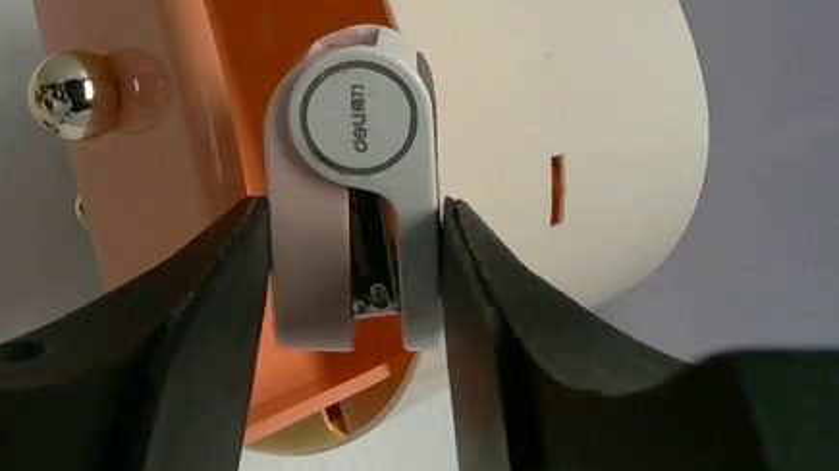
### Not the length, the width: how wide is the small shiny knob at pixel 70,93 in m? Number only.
0.022

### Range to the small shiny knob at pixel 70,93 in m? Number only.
0.184

